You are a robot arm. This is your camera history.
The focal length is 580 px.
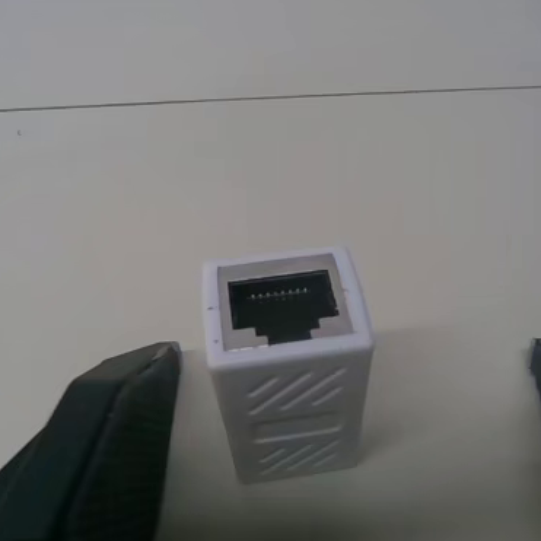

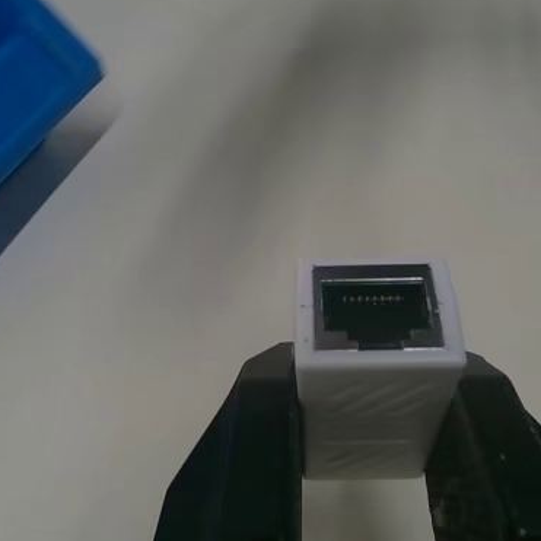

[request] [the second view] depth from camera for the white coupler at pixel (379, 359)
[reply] about 7.2 centimetres
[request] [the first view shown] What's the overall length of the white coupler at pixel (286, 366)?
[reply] about 3.7 centimetres
